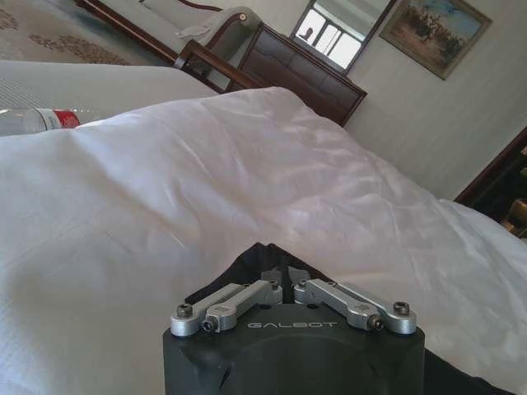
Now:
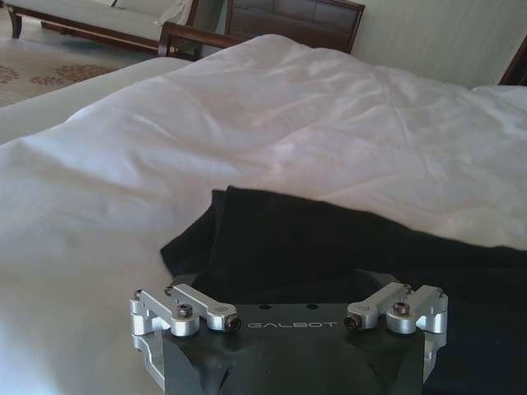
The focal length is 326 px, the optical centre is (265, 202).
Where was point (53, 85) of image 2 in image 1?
[53, 51]
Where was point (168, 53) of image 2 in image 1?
[183, 67]
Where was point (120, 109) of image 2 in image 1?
[167, 128]
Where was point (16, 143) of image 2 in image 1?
[64, 135]
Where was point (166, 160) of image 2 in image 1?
[201, 197]
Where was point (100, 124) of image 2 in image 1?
[148, 139]
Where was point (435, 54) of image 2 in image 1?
[411, 155]
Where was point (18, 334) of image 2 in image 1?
[44, 382]
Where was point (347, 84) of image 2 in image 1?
[347, 162]
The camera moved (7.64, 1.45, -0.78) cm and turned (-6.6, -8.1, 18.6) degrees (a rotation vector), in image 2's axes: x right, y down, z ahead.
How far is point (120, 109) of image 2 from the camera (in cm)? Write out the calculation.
Same point in image 1: (167, 128)
Lens distortion: small
Corrected for the turn = (167, 128) rotated by (6.6, 8.1, -18.6) degrees = (189, 119)
Shift in x = 189 - 120 = 69 px
Pixels from centre = 189 - 265 = -76 px
Depth = (focal length · move right - pixels from centre · move ahead) / shift = (326 · 7.64 - (-76) · (-0.78)) / 69 = (2490.64 - 59.28) / 69 = 2431.36 / 69 = 35.2 cm
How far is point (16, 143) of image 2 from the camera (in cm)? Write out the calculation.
Same point in image 1: (64, 135)
Lens distortion: small
Corrected for the turn = (64, 135) rotated by (6.6, 8.1, -18.6) degrees = (104, 160)
Shift in x = 104 - 16 = 88 px
Pixels from centre = 104 - 265 = -161 px
Depth = (focal length · move right - pixels from centre · move ahead) / shift = (326 · 7.64 - (-161) · (-0.78)) / 88 = (2490.64 - 125.58) / 88 = 2365.06 / 88 = 26.9 cm
